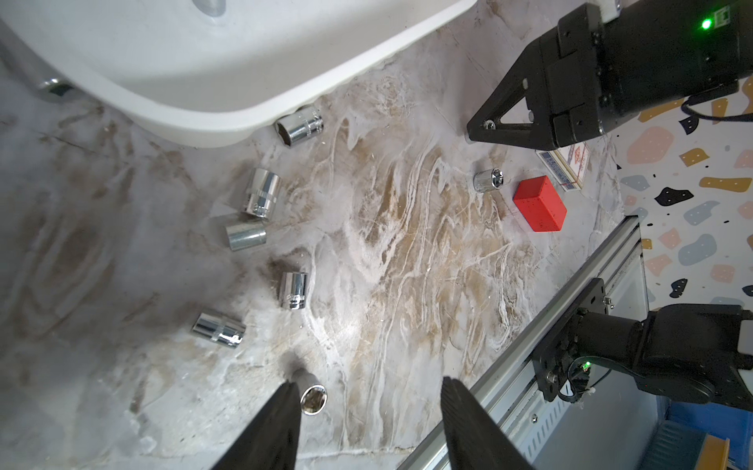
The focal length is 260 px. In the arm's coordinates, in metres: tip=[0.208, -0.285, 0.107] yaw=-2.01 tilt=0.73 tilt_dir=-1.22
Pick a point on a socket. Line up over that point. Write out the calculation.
Socket: at (313, 398)
Where the gripper would land: (295, 329)
Gap right in the picture ~ 0.002 m
Gap up in the picture ~ -0.031 m
Picture right, in the arm's axes = (cos(yaw), sin(yaw)) = (cos(-2.01), sin(-2.01)) = (-0.425, -0.905)
Picture up, in the arm's axes = (-sin(yaw), cos(yaw)) = (0.905, -0.425)
Move = gap right * picture right + gap up * picture up = 0.002 * (-0.425, -0.905) + (-0.031) * (0.905, -0.425) = (-0.029, 0.011) m
Goal = tip + move = (0.208, -0.285) + (-0.029, 0.011) = (0.179, -0.274) m
Length of the move = sqrt((-0.029)**2 + 0.011**2) = 0.031 m
Lined up to begin with (within 0.02 m)? 0.031 >= 0.02, so no
